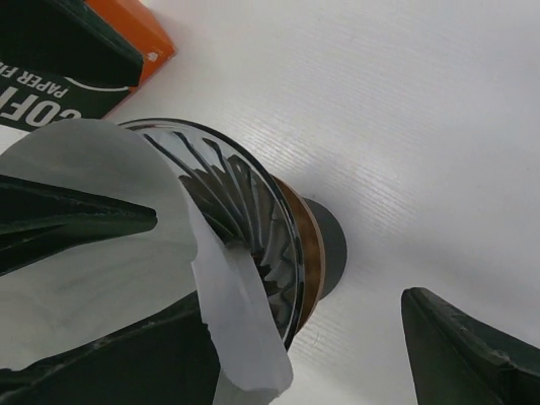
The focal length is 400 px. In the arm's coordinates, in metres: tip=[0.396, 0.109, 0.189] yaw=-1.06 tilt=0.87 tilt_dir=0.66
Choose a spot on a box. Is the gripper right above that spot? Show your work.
Box: at (34, 98)
Spot straight below the gripper: (315, 290)
Error right in the image ≈ -0.241 m
Error up in the image ≈ 0.124 m
Image right, in the arm's axes = (cos(yaw), sin(yaw)) = (cos(-1.06), sin(-1.06)) = (0.489, -0.872)
Image up, in the arm's axes = (-sin(yaw), cos(yaw)) = (0.872, 0.489)
Move = error right × image right + error up × image up = -0.241 × (0.489, -0.872) + 0.124 × (0.872, 0.489) = (-0.010, 0.271) m
Target = tip + move = (0.396, 0.109) + (-0.010, 0.271) = (0.386, 0.380) m
Length of the move = √((-0.010)² + 0.271²) = 0.271 m
Lined up (within 0.02 m)? 0.271 ≥ 0.02, so no
